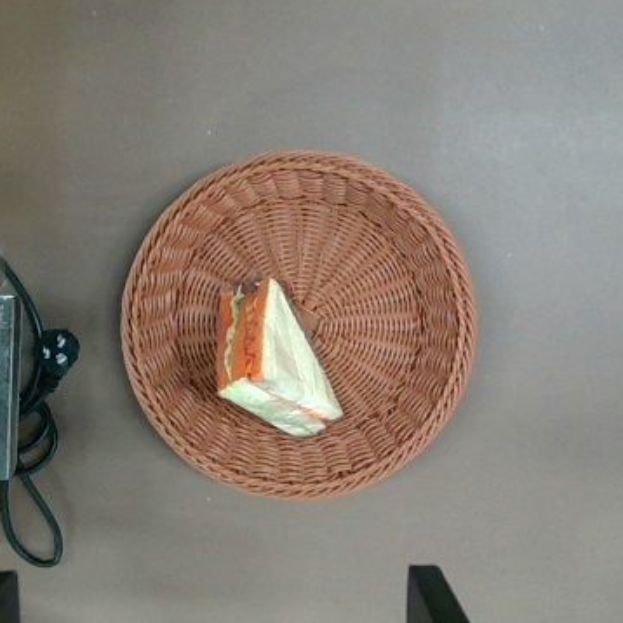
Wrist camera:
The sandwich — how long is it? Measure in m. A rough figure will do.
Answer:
0.14 meters
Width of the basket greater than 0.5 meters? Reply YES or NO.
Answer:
NO
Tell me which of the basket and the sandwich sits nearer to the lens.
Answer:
The sandwich
